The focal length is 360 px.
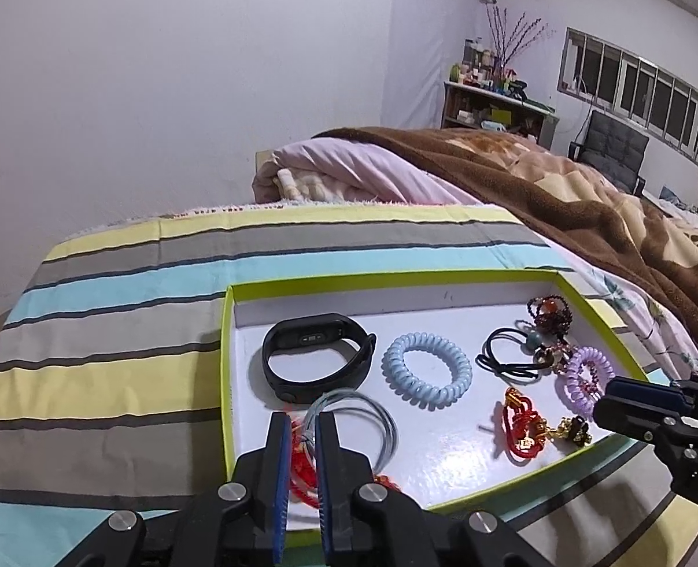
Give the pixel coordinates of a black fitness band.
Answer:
[316, 351]

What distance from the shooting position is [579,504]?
143mm

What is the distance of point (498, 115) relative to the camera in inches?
84.21

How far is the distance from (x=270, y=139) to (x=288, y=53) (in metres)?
0.376

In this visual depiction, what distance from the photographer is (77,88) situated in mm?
688

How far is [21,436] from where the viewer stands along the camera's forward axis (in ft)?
0.406

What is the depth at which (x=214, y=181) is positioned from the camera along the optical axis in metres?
1.228

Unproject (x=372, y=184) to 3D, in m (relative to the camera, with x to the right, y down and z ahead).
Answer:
(0.042, -0.172, 0.597)

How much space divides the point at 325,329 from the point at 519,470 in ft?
0.464

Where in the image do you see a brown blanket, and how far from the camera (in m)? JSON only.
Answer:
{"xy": [599, 203], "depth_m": 0.616}

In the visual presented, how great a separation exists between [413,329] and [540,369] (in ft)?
0.327

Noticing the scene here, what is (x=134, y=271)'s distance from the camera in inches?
10.47

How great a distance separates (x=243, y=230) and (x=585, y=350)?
1.028 ft

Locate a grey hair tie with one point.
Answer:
[368,418]

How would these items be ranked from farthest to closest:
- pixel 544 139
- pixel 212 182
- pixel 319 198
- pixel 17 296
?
pixel 544 139, pixel 212 182, pixel 17 296, pixel 319 198

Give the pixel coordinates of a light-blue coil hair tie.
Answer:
(426,368)

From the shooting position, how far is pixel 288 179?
2.136 feet

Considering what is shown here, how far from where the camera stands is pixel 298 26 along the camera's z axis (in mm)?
1149

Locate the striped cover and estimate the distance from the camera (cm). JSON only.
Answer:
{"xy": [91, 343], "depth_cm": 19.5}

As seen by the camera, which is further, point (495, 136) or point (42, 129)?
point (495, 136)

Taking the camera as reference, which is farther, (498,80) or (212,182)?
(498,80)

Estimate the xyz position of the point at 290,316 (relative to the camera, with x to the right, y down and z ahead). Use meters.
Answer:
(-0.038, 0.022, 0.231)
